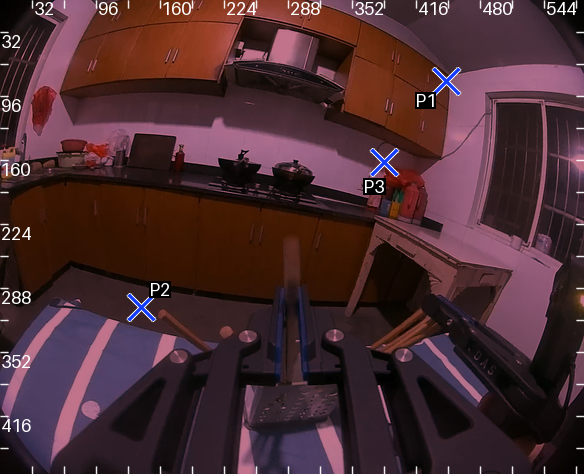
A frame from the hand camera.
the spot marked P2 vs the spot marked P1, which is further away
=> the spot marked P1
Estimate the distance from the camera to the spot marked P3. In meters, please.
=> 2.01 m
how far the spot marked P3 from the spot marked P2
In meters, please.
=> 2.40 m
